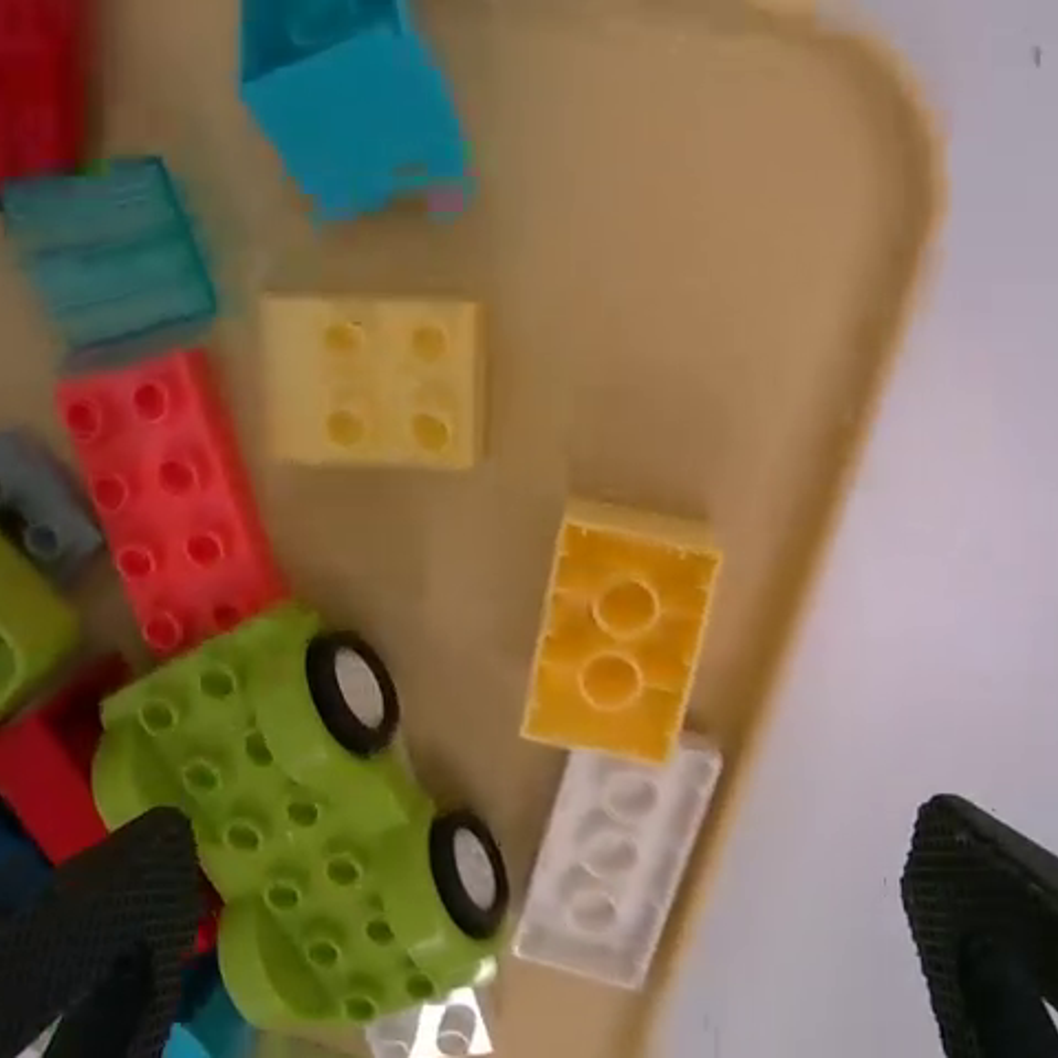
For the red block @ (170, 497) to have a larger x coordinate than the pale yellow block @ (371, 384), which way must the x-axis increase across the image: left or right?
Left.
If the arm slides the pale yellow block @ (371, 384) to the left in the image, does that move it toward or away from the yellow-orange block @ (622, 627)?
Away from.
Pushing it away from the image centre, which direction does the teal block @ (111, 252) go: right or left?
Left.
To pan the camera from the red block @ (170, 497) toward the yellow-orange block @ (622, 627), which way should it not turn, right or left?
Left.
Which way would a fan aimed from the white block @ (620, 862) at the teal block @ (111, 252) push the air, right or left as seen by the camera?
Left.
